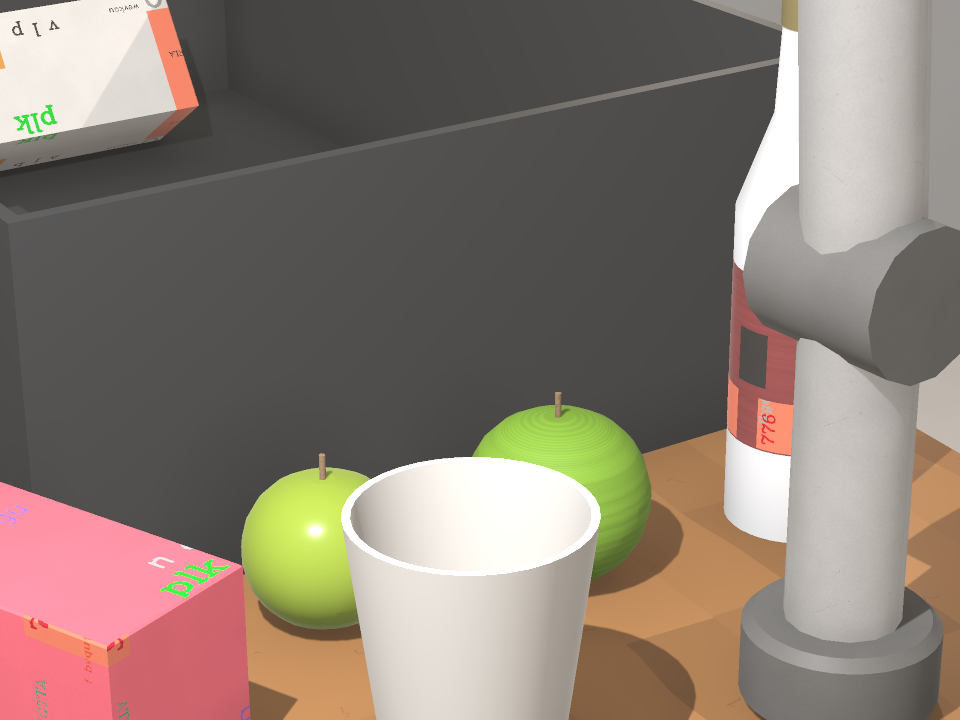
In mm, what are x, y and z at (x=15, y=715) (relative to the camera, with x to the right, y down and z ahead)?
(-157, 120, 810)

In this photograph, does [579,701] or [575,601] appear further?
[579,701]

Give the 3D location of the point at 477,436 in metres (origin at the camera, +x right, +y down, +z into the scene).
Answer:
(-0.001, 0.033, 1.023)

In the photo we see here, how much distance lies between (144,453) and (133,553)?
10.8 centimetres

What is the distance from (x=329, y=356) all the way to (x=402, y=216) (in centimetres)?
6.3

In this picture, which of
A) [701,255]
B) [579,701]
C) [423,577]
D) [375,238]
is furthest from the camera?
[701,255]

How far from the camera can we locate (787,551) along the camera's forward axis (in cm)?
86.7

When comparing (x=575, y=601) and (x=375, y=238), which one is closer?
(x=575, y=601)

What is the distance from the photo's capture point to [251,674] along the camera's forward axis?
0.91 m

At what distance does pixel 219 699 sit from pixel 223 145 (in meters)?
0.70

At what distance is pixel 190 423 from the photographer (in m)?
0.94

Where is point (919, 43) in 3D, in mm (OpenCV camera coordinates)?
(141, -102, 772)

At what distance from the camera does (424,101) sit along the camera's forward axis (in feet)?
4.52

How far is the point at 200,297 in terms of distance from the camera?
92.2cm

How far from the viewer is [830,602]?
0.85 m

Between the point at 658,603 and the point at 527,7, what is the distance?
16.63 inches

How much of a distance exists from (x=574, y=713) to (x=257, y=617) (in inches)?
5.58

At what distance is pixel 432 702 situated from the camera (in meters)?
0.79

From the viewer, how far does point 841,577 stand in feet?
2.78

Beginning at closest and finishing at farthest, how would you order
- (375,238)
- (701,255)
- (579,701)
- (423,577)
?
(423,577) → (579,701) → (375,238) → (701,255)

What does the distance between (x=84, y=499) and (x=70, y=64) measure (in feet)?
1.74

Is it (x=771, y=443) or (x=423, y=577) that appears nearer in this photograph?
(x=423, y=577)

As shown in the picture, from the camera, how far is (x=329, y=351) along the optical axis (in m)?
0.96
